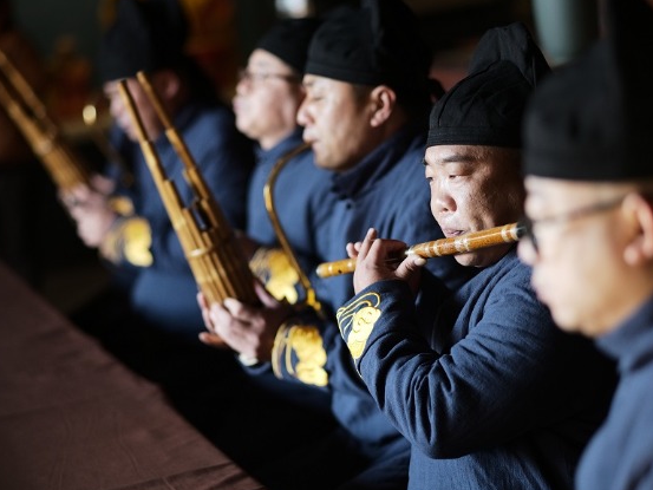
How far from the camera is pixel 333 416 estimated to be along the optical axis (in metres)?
2.59

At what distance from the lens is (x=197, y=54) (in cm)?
605

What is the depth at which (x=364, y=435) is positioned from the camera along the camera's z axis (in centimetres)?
222

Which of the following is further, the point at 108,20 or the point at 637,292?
the point at 108,20

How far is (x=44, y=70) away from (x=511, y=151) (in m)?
4.07

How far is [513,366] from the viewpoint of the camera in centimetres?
149

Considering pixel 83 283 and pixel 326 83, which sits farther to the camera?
pixel 83 283

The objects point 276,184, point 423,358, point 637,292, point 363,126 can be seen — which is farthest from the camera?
point 276,184

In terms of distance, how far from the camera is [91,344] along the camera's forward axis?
8.35 feet

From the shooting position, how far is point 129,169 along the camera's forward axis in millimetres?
4045

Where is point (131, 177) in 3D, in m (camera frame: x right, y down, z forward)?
(-0.72, -0.25, 3.93)

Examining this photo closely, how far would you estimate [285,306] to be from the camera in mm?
2320

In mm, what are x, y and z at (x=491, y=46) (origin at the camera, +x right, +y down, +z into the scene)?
(280, -335, 1796)

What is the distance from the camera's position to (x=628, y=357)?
1.12 meters

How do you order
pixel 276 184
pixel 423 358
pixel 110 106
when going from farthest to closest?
pixel 110 106 → pixel 276 184 → pixel 423 358

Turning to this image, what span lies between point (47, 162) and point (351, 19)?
5.91 ft

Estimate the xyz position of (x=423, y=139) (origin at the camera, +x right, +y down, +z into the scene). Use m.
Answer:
(0.21, -0.23, 2.27)

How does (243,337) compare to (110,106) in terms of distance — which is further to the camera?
(110,106)

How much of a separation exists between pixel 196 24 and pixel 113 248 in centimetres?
287

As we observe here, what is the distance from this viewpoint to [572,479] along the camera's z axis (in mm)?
1552

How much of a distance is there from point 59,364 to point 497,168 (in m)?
1.23

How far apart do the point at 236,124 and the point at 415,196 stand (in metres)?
1.24

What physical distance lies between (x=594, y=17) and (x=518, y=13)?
285cm
